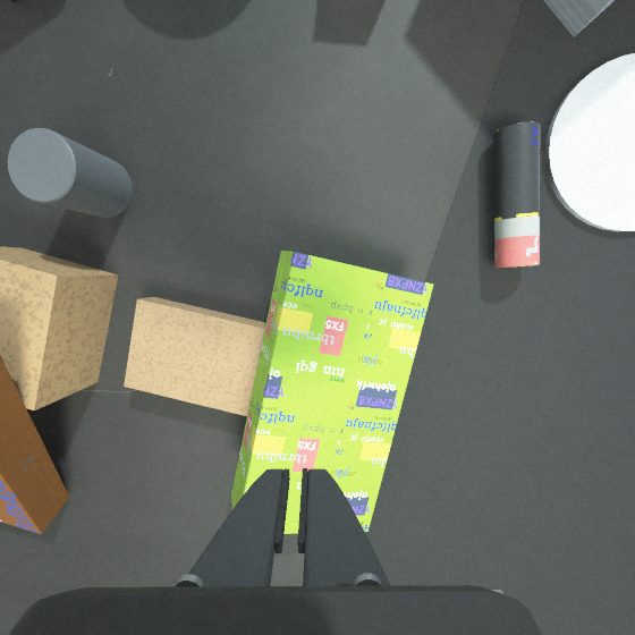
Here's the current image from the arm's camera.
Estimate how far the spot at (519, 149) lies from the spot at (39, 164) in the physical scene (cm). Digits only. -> 23
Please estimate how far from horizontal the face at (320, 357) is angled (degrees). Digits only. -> 21
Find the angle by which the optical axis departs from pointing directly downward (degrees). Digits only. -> 8
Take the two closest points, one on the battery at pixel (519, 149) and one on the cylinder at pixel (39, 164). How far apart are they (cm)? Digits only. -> 20
